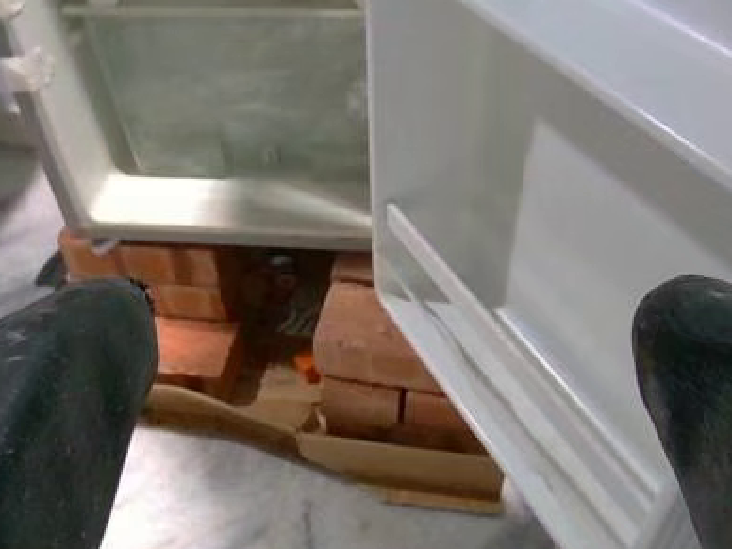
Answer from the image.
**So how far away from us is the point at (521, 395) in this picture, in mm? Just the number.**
570

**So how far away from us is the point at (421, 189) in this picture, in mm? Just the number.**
603

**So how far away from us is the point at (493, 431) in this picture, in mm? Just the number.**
580

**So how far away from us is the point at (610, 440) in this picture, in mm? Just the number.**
487

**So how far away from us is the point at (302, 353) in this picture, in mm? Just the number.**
989

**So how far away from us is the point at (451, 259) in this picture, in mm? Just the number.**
642

